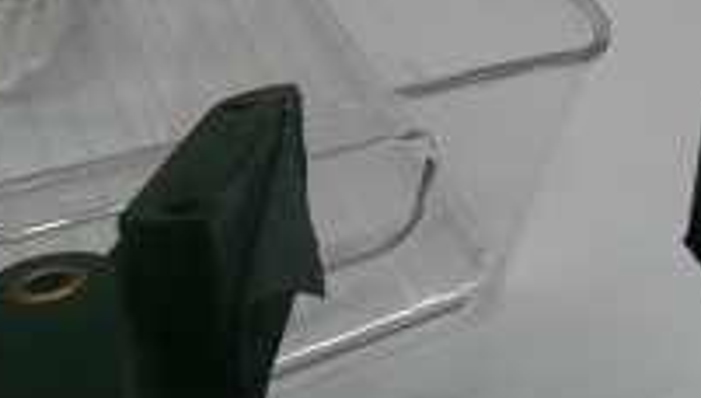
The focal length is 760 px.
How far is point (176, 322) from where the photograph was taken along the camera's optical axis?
8.2 cm

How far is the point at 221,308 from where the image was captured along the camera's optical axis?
0.081 m

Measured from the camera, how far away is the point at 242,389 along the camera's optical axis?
0.085 m

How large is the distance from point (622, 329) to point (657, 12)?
14.7 cm

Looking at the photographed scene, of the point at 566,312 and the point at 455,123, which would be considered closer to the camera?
the point at 455,123

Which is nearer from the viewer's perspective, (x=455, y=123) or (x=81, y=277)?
(x=81, y=277)

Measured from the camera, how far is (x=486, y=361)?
170 millimetres

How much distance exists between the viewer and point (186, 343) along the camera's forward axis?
8.3cm

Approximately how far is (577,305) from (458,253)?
0.106 ft

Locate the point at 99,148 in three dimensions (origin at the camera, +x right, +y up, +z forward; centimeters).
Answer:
(-6.3, 1.3, 20.3)

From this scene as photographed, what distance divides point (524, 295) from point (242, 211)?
113 mm

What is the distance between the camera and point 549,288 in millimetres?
185

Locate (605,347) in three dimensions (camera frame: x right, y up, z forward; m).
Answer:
(0.061, -0.036, 0.175)

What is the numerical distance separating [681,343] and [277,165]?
127 mm

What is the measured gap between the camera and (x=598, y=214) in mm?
202

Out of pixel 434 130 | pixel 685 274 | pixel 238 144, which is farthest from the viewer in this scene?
pixel 685 274

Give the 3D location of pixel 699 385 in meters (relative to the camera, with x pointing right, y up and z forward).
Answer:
(0.083, -0.044, 0.170)

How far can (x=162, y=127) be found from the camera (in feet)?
0.689

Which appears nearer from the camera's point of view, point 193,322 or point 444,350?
point 193,322

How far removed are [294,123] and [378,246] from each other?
90 millimetres

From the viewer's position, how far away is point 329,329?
0.173 m

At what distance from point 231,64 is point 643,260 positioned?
13.0 centimetres

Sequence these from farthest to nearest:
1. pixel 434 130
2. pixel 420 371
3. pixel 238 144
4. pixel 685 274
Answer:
pixel 685 274 → pixel 420 371 → pixel 434 130 → pixel 238 144
